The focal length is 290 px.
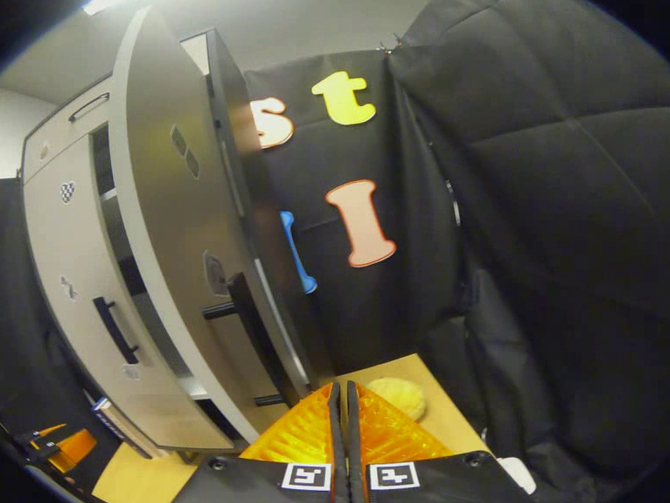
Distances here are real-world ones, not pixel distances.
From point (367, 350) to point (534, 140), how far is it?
886 millimetres

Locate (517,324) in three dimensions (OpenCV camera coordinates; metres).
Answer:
(0.569, 0.247, 0.703)

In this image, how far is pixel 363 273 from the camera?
0.898 meters

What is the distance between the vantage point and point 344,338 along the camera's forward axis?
90.1 centimetres

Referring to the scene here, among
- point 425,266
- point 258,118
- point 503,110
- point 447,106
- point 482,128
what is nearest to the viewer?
point 503,110

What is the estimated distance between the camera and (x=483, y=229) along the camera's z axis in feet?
2.380

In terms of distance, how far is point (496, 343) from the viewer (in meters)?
0.781

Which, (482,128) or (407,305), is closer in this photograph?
(482,128)

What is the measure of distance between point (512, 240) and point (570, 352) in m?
0.368

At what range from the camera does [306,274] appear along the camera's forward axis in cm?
84.3

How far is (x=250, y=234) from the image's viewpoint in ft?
1.160

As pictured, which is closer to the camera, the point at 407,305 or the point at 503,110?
the point at 503,110

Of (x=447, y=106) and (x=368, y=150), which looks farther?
(x=368, y=150)

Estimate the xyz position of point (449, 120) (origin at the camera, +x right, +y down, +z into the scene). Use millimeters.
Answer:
(322, -429, 666)

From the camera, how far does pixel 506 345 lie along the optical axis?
749mm

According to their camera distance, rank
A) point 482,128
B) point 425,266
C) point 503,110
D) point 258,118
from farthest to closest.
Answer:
point 425,266 → point 258,118 → point 482,128 → point 503,110

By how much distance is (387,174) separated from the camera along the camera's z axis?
2.940ft

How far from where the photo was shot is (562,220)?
0.411 m

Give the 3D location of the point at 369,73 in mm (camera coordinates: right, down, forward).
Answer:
(128, -784, 865)

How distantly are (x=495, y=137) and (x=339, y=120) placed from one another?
53.4cm

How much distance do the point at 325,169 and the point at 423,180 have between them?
33.5cm

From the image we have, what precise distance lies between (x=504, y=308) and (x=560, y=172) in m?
0.559

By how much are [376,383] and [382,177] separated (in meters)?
0.725
